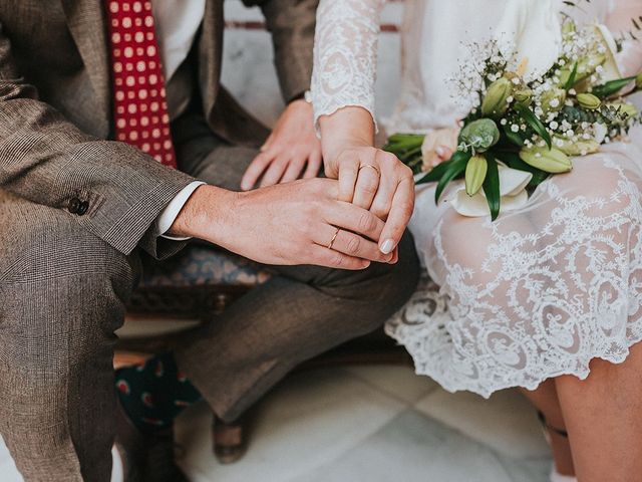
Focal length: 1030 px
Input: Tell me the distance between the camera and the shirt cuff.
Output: 1.15 m.
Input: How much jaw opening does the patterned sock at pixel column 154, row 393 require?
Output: 0.10 m.
